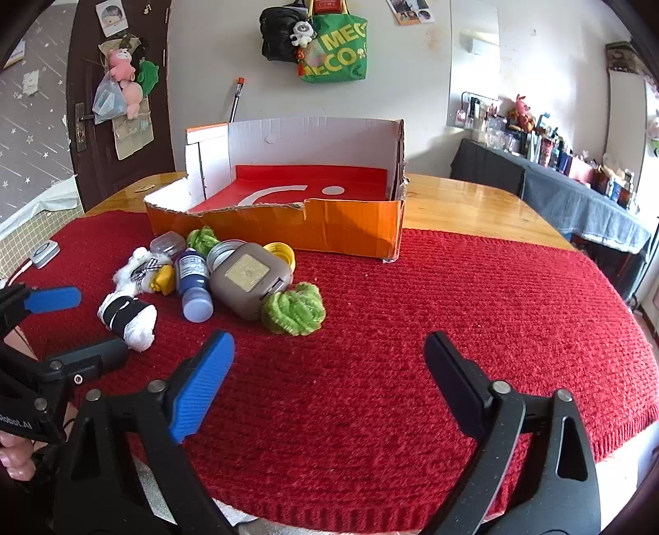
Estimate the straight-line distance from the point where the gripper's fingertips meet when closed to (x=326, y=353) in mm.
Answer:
19

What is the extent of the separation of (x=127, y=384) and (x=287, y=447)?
10.7cm

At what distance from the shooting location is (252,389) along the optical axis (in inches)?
4.65

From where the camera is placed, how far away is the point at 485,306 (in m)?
0.166

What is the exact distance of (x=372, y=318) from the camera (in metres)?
0.162

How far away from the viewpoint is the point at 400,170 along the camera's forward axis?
0.797 feet

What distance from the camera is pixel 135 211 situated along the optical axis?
13.68 inches

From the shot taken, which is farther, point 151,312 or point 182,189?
point 182,189

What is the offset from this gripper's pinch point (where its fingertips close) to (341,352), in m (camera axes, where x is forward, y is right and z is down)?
(0.011, 0.007, 0.015)

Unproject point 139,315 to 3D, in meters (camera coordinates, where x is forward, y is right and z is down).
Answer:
(0.131, -0.124, 0.035)

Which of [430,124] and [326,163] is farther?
[430,124]

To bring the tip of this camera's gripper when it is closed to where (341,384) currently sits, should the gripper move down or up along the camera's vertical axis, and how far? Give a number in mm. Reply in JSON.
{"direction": "down", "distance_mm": 27}

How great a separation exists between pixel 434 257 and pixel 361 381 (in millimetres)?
143

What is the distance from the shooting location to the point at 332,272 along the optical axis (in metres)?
0.204

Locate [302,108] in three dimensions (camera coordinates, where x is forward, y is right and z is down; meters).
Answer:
(1.212, -0.138, -0.851)

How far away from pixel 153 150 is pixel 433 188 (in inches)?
66.02

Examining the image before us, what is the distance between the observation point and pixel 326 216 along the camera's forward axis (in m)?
0.189

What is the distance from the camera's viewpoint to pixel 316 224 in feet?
0.650

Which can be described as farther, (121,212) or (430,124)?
(430,124)

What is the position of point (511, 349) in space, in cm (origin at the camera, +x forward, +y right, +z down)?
(13.0, 12.4, 5.8)

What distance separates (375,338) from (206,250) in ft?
0.514

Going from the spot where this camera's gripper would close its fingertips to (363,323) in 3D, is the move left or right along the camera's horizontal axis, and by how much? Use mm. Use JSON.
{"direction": "right", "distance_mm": 22}

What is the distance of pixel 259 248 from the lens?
0.178 metres

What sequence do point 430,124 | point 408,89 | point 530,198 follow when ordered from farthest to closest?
point 430,124, point 408,89, point 530,198

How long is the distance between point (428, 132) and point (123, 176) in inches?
68.91

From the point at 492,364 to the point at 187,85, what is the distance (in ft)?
6.197

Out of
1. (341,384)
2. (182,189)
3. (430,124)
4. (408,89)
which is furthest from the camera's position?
(430,124)
